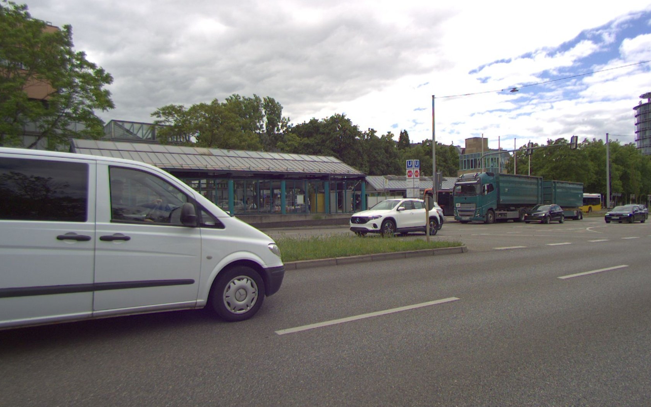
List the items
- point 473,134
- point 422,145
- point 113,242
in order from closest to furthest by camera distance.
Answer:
point 113,242 < point 473,134 < point 422,145

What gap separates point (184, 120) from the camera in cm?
2895

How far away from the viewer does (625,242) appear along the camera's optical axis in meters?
13.4

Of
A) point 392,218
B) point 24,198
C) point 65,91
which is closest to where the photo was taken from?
point 24,198

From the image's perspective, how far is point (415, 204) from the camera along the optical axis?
646 inches

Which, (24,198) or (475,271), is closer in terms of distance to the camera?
(24,198)

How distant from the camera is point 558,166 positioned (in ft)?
234

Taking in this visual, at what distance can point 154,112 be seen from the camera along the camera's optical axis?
92.2ft

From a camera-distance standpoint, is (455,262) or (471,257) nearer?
(455,262)

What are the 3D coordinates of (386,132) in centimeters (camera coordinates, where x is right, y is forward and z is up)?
(1210, 7547, 1345)

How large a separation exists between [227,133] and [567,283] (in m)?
33.0

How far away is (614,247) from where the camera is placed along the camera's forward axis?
39.1ft

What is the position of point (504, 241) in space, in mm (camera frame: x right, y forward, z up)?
(5809, 12505, -1186)

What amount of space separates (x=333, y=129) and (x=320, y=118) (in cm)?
1062

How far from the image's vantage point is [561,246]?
465 inches

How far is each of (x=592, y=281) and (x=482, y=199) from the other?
23.6m

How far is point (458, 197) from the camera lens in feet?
101

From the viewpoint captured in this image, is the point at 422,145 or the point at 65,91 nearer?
the point at 65,91

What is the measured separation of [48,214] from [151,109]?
2637cm

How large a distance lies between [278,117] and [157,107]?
130 feet

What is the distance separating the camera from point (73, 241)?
357cm

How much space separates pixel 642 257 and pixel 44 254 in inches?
488

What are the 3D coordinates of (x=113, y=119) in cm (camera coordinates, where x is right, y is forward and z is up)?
(-1820, 3201, 692)
